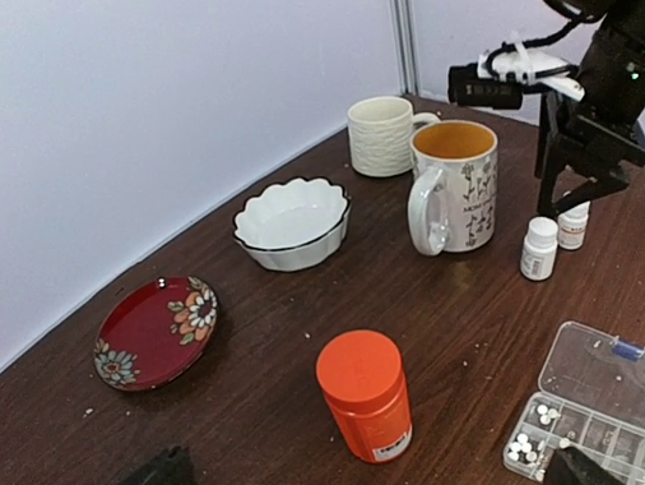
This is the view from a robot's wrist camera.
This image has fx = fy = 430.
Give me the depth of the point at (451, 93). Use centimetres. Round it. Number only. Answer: 28
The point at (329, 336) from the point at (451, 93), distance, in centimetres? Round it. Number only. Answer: 24
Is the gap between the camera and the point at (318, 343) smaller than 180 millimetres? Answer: No
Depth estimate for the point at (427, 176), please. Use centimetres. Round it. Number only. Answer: 38
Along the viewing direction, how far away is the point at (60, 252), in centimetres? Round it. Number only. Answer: 51
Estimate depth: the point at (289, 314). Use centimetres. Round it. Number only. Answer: 44
